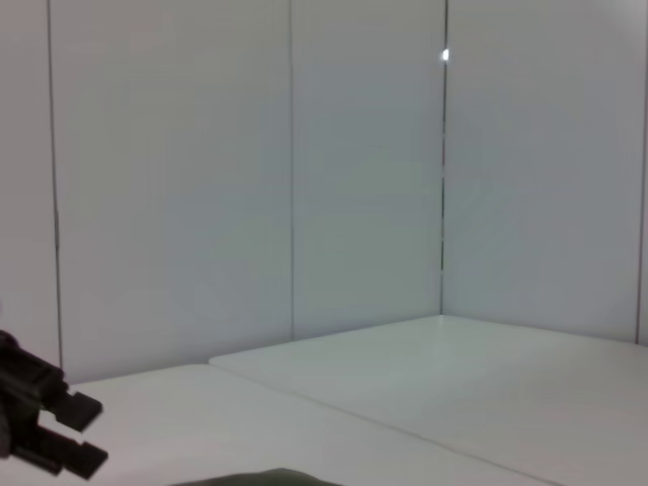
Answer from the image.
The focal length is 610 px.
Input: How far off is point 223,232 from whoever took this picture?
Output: 95.5 centimeters.
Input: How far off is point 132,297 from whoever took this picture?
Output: 86.6 centimeters.
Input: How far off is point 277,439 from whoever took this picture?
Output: 59.9 centimeters.
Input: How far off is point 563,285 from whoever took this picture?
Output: 109.5 centimeters.
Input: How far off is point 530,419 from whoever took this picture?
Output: 65.4 centimeters.
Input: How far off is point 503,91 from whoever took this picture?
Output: 115.3 centimeters.
